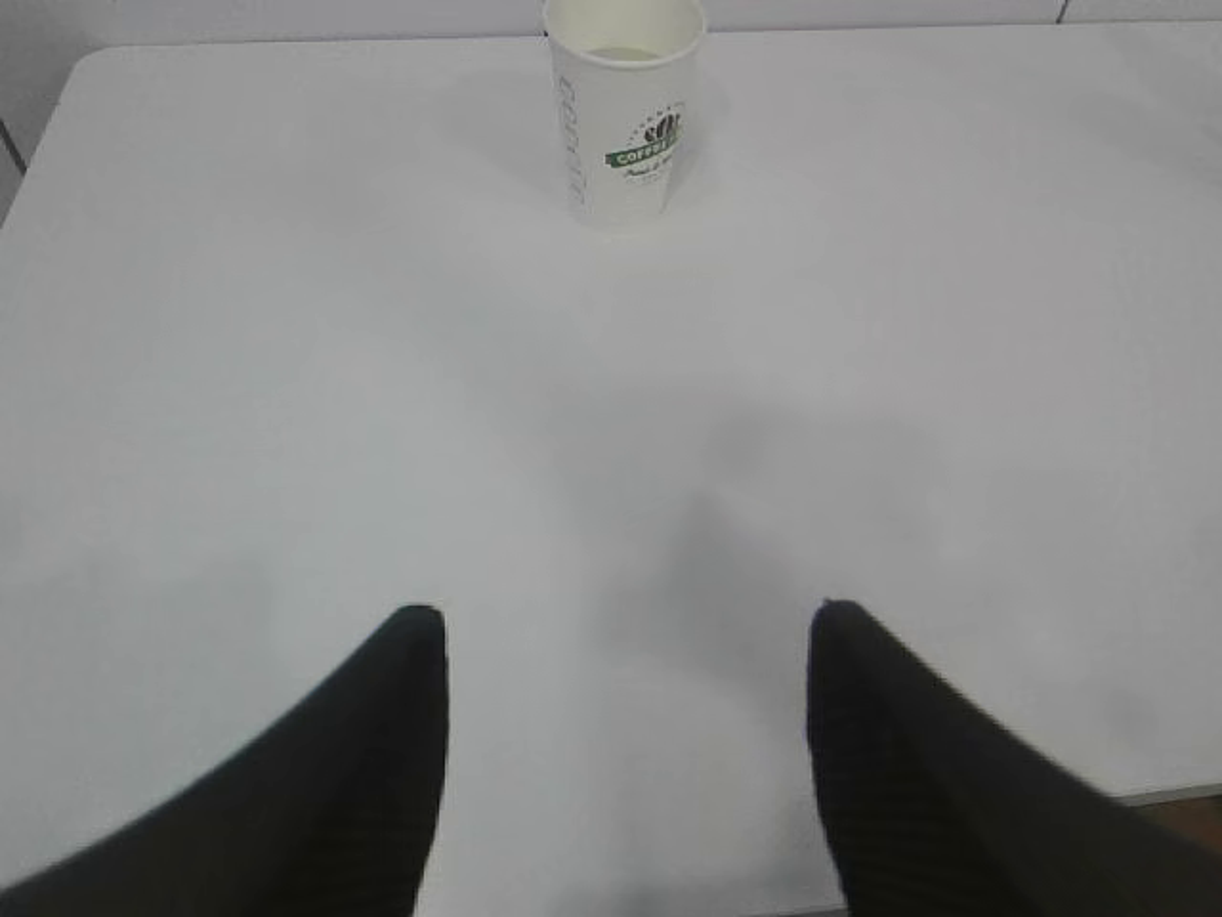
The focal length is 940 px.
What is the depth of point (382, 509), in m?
0.417
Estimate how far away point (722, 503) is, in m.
0.426
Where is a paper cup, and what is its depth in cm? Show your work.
Pixel: (625, 109)
Endpoints: (558, 113), (688, 113)
Size in pixels = 688 - 558 = 130 px
Physical size: about 6.9 cm
Depth = focal length * physical size / size in pixels = 940 * 6.9 / 130 = 49.9 cm
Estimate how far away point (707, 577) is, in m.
0.401
